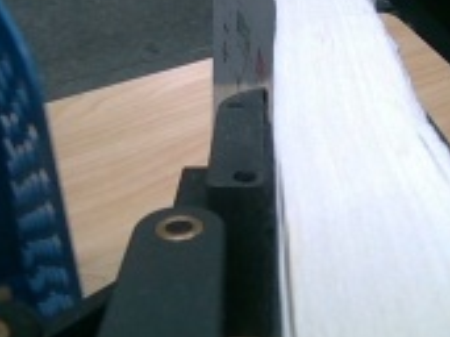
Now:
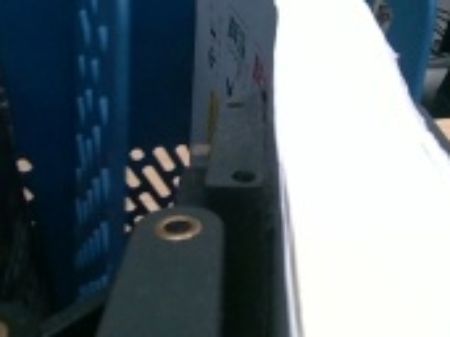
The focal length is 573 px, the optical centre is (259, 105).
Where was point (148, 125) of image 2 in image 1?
out of view
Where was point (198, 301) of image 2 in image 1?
on the gripper
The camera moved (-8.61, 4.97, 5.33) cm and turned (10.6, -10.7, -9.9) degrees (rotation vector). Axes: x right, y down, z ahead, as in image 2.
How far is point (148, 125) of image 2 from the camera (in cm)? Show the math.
Match in image 1: out of view, so can't triangulate
Depth by eye: about 25.6 cm
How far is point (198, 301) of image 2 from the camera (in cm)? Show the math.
Match in image 1: it moves with the camera, so can't triangulate
Depth by eye: about 6.0 cm
